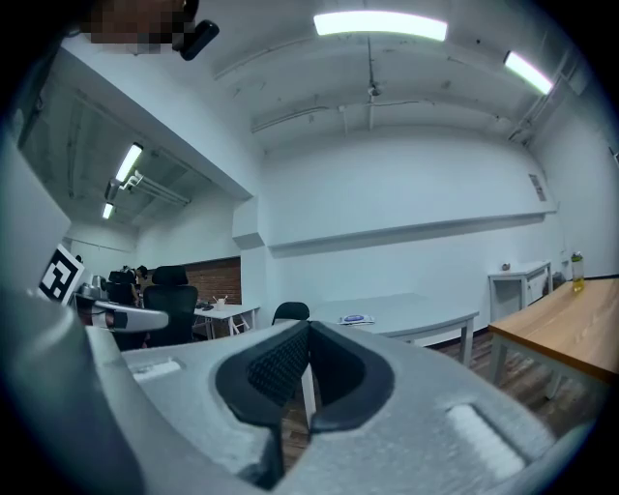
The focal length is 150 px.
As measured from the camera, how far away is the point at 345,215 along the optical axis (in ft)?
5.165

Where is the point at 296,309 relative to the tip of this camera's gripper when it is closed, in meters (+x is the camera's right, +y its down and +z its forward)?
(-0.167, 0.579, 1.342)

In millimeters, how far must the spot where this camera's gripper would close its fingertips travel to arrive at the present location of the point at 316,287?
1604

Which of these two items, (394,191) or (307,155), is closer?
(394,191)

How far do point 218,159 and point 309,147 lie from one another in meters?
1.266

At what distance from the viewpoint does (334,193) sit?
5.418 ft

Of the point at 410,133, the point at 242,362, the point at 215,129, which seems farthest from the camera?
the point at 410,133

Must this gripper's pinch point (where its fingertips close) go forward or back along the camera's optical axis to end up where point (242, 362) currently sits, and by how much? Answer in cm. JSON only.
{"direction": "back", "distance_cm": 5.1}

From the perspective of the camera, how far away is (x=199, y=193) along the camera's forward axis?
2.398 m

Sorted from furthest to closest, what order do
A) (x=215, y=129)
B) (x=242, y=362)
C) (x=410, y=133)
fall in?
(x=410, y=133) → (x=215, y=129) → (x=242, y=362)

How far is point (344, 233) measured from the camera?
1540mm

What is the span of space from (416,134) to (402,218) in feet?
4.701

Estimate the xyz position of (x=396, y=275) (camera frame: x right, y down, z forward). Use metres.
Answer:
(0.908, 0.284, 1.466)

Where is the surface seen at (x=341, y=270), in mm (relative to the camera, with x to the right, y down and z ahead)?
(325, 239, 1623)

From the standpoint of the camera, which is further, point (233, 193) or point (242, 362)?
point (233, 193)

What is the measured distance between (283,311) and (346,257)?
0.919 m

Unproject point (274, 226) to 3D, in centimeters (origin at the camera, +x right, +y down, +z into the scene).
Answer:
(-48.4, -27.9, 176.9)

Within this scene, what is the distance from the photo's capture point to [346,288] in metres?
1.578

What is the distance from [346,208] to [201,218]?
2469mm

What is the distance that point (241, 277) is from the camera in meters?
1.737

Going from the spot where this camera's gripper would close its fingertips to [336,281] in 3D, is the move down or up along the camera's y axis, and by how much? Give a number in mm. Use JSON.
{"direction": "down", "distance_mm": 318}

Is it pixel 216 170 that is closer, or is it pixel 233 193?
pixel 216 170

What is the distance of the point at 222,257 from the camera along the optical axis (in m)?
1.947

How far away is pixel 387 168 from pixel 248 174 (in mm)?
1738

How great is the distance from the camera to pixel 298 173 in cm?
182.7

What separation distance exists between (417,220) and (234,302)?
2588 mm

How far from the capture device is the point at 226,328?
1821 millimetres
